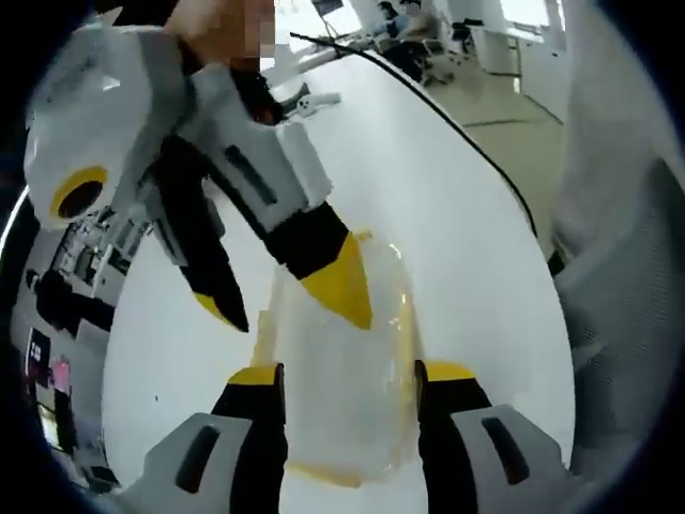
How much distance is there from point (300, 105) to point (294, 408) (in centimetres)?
72.0

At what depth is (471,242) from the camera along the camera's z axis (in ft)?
0.72

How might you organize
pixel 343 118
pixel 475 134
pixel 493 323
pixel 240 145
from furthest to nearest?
pixel 475 134
pixel 343 118
pixel 493 323
pixel 240 145

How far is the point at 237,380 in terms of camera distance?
7.8 centimetres

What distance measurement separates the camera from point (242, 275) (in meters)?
0.32

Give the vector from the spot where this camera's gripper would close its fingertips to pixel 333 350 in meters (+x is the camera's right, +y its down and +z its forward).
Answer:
(-0.013, 0.043, 0.090)

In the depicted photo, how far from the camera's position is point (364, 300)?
10.9 cm

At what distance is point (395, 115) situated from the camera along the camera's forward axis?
40.7 cm

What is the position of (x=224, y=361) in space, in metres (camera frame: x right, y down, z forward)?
(-0.166, 0.138, 0.247)

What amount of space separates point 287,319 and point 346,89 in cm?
73.5

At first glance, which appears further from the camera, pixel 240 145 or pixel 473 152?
pixel 473 152

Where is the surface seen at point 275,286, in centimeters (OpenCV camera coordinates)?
(-9.4, 3.7, 28.1)

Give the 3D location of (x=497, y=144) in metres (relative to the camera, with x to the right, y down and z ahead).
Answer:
(1.151, -0.881, 1.323)

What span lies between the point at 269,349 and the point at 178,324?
0.776ft

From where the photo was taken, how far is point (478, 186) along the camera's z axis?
251 mm

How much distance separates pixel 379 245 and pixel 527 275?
0.17 m

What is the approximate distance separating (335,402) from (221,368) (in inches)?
6.66

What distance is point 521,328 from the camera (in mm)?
159

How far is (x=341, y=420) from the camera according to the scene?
0.571ft

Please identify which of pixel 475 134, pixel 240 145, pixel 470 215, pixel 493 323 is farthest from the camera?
pixel 475 134

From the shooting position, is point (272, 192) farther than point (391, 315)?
No

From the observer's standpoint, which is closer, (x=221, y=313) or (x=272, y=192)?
(x=272, y=192)

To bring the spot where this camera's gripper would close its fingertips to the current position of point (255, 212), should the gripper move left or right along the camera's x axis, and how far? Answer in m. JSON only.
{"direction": "left", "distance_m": 0.031}

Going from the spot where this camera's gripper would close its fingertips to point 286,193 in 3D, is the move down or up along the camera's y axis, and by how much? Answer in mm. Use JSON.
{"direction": "up", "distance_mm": 72}

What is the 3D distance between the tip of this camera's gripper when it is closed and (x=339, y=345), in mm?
98

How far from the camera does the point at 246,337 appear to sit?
25.6cm

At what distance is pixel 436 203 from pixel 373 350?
0.607 ft
